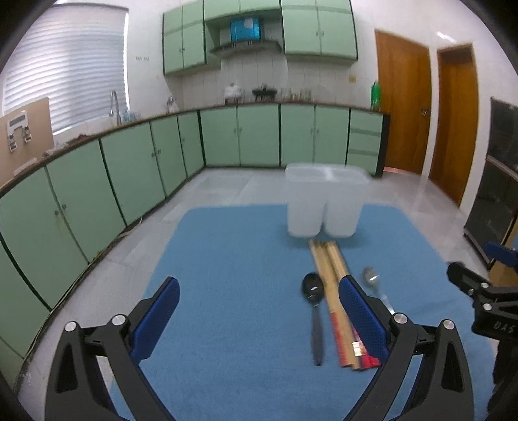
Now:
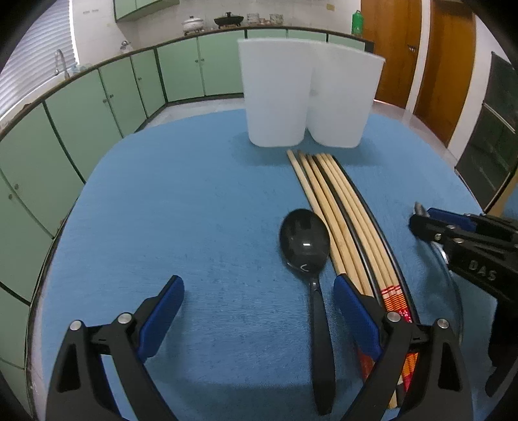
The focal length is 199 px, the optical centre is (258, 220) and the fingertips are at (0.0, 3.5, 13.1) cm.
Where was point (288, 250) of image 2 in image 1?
[304, 290]
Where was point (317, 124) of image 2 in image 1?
[328, 222]
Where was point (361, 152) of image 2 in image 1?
[355, 238]
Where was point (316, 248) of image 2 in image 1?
[317, 290]
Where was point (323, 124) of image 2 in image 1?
[332, 223]
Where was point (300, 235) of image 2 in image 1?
[311, 283]
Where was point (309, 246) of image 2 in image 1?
[315, 288]
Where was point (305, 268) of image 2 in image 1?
[312, 298]
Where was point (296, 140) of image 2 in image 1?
[315, 232]
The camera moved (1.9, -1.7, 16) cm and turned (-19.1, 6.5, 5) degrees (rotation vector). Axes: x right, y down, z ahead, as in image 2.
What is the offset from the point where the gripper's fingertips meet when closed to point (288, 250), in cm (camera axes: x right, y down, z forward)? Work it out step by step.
Match in image 1: (304, 290)
Lens distortion: too large to triangulate
Estimated depth ≈ 13.1 cm
Right of the camera = (x − centre x) × depth / focal length = (288 − 258) × 13.1 / 199 = 2.0 cm
Down from the camera = (y − centre y) × depth / focal length = (250 − 220) × 13.1 / 199 = 2.0 cm
From the fingertips = (right, down, depth) − fingertips = (2.0, 2.0, 13.1) − (0.0, 3.5, 13.1) = (2.0, -1.5, 0.0) cm
Between the fingers? maybe
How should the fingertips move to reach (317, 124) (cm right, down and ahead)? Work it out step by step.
Match in image 1: (328, 222)
Lens distortion: too large to triangulate
Estimated depth ≈ 20.9 cm
Right of the camera ≈ 6.9 cm
Down from the camera ≈ -11.3 cm
From the fingertips = (right, down, depth) − fingertips = (6.9, -11.3, 20.9) − (0.0, 3.5, 13.1) = (6.9, -14.8, 7.8) cm
Between the fingers? no
